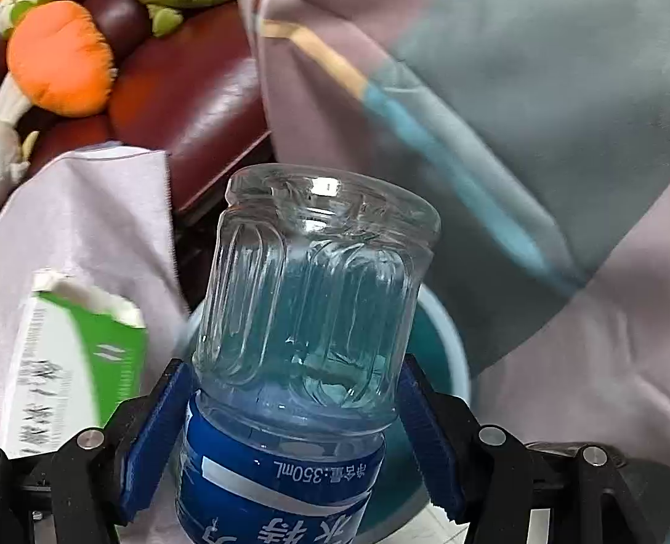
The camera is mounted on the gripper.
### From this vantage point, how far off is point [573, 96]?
10 centimetres.

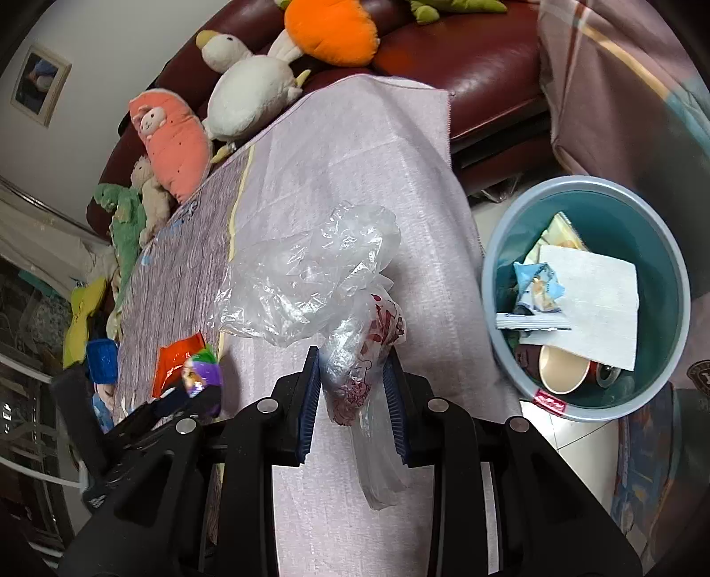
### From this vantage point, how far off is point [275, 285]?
12 centimetres.

